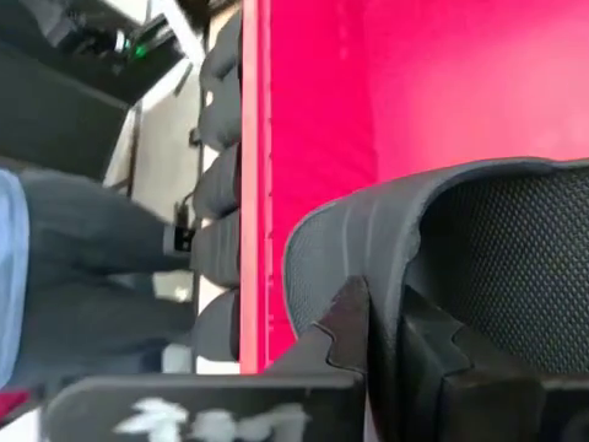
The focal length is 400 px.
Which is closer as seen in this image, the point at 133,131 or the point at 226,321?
the point at 226,321

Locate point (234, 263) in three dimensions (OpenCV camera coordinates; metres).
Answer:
(-0.076, 0.055, 0.526)

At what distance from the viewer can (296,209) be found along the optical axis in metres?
0.33

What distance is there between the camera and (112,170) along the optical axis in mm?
2681

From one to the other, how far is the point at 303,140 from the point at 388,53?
0.695 ft

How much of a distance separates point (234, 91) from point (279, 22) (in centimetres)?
22.0

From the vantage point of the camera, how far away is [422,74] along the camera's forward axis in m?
0.45

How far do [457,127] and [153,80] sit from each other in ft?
8.12

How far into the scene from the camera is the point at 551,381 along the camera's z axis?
3.2 centimetres

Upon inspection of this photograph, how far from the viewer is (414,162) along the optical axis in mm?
438

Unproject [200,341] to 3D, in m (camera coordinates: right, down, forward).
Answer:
(-0.131, 0.171, 0.572)

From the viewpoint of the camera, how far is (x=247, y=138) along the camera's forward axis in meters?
0.33

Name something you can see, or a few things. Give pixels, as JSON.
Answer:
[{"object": "slide", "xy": [345, 265]}]

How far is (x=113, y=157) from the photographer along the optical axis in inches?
104.28

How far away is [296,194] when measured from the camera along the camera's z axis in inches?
13.19

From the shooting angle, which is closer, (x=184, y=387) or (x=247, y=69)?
(x=184, y=387)

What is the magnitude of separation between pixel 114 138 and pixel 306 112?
8.390 ft

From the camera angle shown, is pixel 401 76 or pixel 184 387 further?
pixel 401 76
